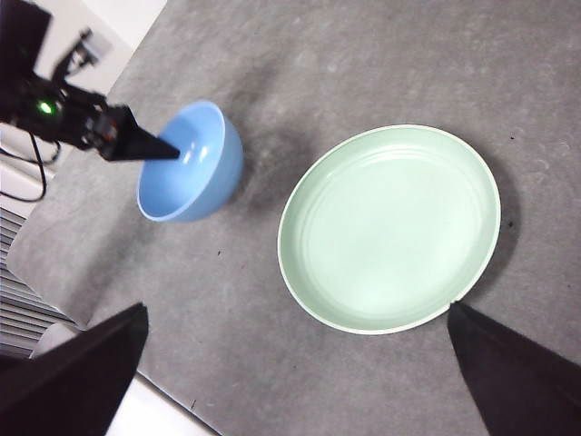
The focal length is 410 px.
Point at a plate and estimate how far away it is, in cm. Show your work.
Pixel: (390, 222)
Edges: (299, 303), (479, 155)
Apparent size = sqrt((479 - 299)^2 + (303 - 155)^2) = 233 px
Real size ≈ 19.4 cm
Depth = focal length * real size / apparent size = 410 * 19.4 / 233 = 34.1 cm
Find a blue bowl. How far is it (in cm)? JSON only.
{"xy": [186, 188], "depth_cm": 48.9}
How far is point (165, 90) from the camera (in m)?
0.701
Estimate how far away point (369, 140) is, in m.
0.399
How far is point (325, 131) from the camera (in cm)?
47.0
